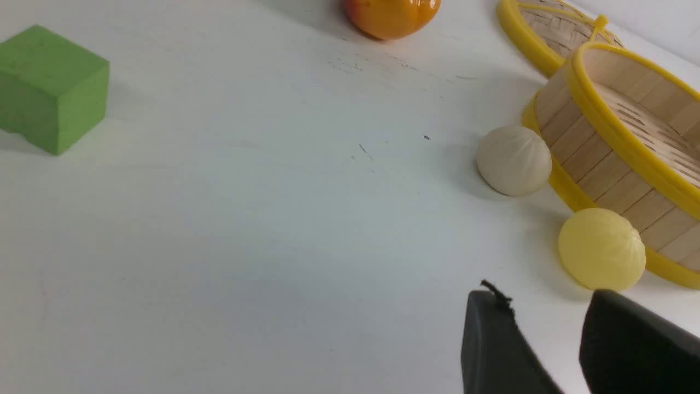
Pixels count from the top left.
**Question:** What distance is the yellow bun at x=602, y=249 from the camera at in centimetres? Digits only.
**Answer:** 29.5

**Question:** Quick one: depth of point x=543, y=357 in centimetres? Digits only.
**Answer:** 25.9

**Question:** What is the depth value of the beige bun at x=514, y=160 in centimetres? Digits only.
**Answer:** 32.0

**Question:** In this image, which is closer: point x=288, y=188 or point x=579, y=283?
**Answer:** point x=288, y=188

**Question:** Which of point x=51, y=204 and point x=127, y=377 is at the front, depth-wise?
**Answer:** point x=127, y=377

**Question:** How far off is point x=650, y=132 from whoever took this picture in centimetres? Digits only.
**Answer:** 46.6

**Question:** Distance of point x=489, y=42 from the lens in centimetres? Digits only.
**Answer:** 50.8

